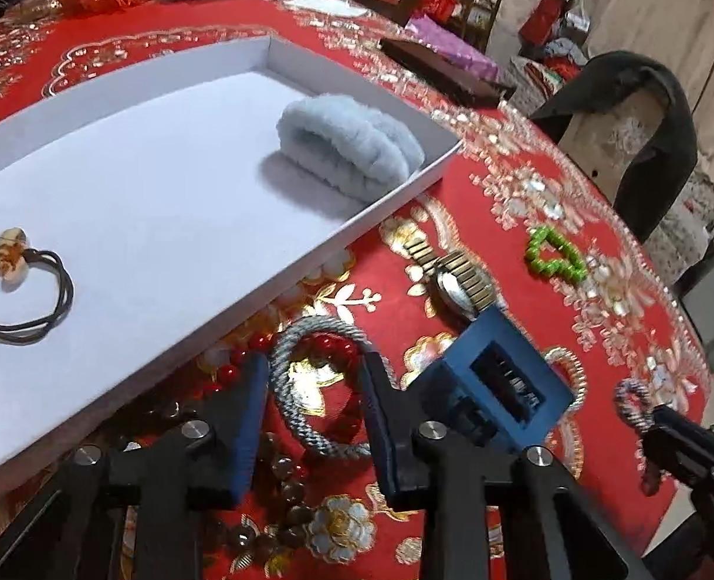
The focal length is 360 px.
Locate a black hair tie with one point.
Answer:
(16, 298)

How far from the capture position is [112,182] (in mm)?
166

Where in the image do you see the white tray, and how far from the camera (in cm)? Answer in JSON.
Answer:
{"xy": [374, 213], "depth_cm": 17.5}

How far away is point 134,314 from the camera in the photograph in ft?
0.435

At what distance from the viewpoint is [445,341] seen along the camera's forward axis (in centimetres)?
17.6

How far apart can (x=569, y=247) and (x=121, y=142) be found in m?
0.335

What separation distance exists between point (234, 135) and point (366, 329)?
0.158m

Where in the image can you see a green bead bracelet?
(553,254)

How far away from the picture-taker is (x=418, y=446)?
7.7 centimetres

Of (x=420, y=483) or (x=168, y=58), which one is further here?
(x=168, y=58)

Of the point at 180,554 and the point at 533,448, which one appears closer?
the point at 180,554

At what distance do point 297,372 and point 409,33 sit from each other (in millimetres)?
644

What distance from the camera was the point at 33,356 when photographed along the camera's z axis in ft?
0.344

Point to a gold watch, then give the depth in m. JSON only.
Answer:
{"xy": [456, 275], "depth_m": 0.183}

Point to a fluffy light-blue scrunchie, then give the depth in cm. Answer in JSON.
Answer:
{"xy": [345, 146], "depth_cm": 18.4}

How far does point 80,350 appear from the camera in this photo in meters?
0.115

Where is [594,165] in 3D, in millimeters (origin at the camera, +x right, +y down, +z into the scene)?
(888, -436, 1064)

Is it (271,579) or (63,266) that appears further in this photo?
(63,266)

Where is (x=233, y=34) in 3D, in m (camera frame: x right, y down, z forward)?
(-0.142, -0.314, 0.343)

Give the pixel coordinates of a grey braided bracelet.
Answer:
(293, 399)

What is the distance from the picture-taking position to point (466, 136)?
317 mm

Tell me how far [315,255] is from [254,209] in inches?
2.25

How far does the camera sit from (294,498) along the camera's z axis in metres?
0.106
